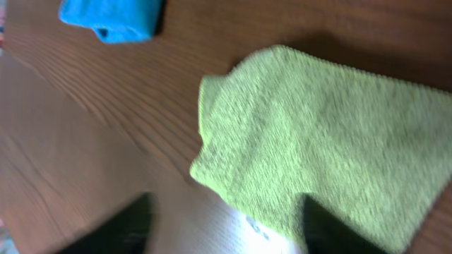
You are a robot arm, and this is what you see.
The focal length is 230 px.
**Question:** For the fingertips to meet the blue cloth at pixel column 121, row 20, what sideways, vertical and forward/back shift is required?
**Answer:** left: 11.6 centimetres / up: 7.3 centimetres / forward: 21.0 centimetres

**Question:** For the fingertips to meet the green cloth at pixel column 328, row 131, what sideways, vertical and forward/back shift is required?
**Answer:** right: 6.3 centimetres / up: 1.1 centimetres / forward: 5.3 centimetres

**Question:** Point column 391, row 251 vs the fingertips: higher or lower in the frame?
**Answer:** lower

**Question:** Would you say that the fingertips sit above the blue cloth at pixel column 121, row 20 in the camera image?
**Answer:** no

